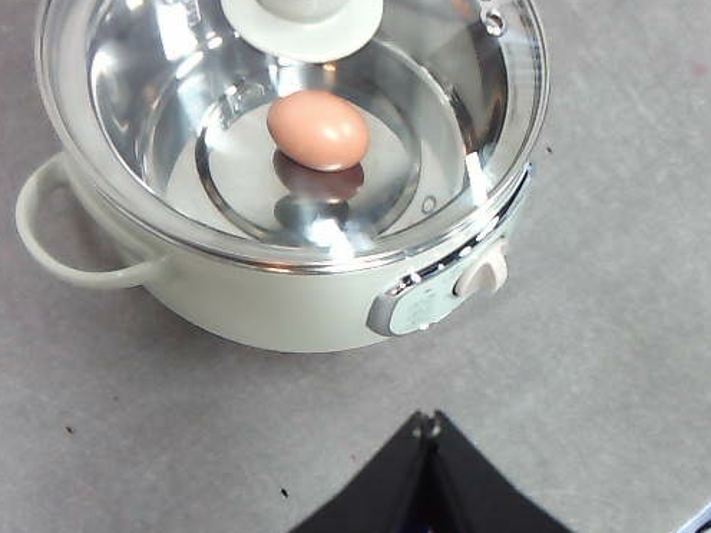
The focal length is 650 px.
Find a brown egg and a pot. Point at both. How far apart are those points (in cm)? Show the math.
Brown egg: pixel (318, 129), depth ~ 37.8 cm
Pot: pixel (267, 303), depth ~ 30.3 cm
Gap in the image plane ~ 10.1 cm
Depth gap = 37.8 - 30.3 = 7.5 cm
Distance = sqrt(gap in the image plane**2 + depth gap**2) = sqrt(10.1**2 + 7.5**2) = 12.6 cm
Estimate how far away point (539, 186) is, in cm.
46.9
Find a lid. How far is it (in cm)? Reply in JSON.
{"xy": [432, 43], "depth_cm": 39.6}
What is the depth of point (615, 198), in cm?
47.4
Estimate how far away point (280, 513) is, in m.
0.370
